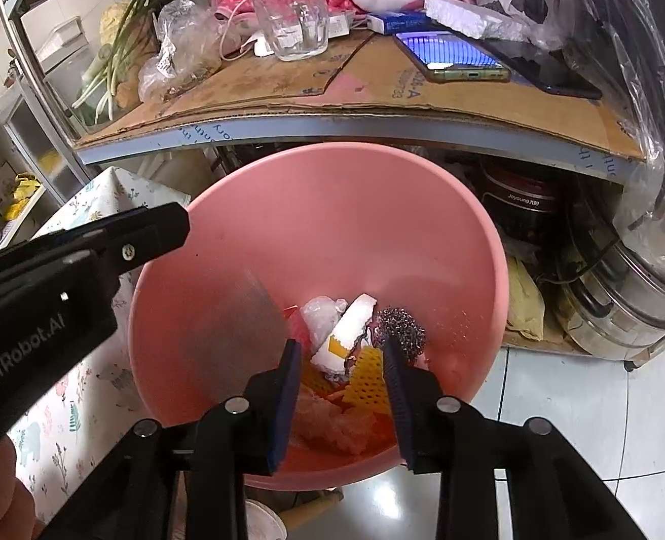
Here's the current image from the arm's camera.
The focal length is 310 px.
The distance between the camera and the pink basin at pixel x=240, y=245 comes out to 25.1 centimeters.
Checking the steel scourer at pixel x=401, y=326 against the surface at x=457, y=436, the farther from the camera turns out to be the steel scourer at pixel x=401, y=326.
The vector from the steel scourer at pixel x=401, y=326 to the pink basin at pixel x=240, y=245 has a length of 17.9 centimeters.
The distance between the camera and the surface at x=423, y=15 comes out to 29.5 centimeters.
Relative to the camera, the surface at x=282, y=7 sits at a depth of 23.0 centimeters.
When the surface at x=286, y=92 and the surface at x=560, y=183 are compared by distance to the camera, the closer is the surface at x=286, y=92.
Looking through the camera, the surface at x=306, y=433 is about 25.0 centimeters away.
